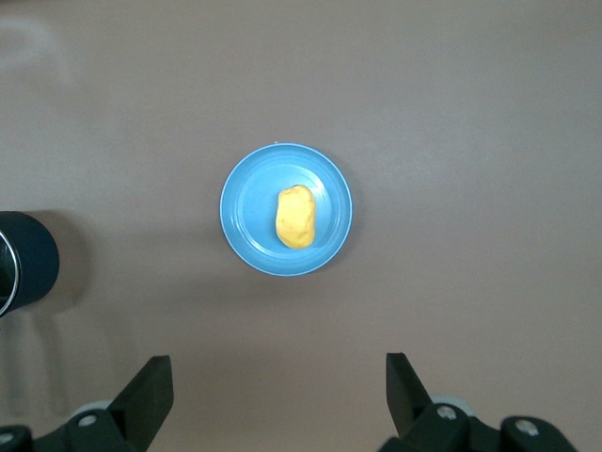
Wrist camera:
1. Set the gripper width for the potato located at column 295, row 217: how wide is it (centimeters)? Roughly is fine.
My estimate is 6 centimeters.
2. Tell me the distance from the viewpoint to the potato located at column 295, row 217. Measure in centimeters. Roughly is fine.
Close to 51 centimeters.
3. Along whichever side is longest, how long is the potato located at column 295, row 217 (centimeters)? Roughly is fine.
Estimated 9 centimeters.
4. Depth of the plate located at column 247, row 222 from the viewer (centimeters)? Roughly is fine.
Depth: 56 centimeters.
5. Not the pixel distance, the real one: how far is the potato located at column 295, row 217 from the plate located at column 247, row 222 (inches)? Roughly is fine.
About 4 inches.
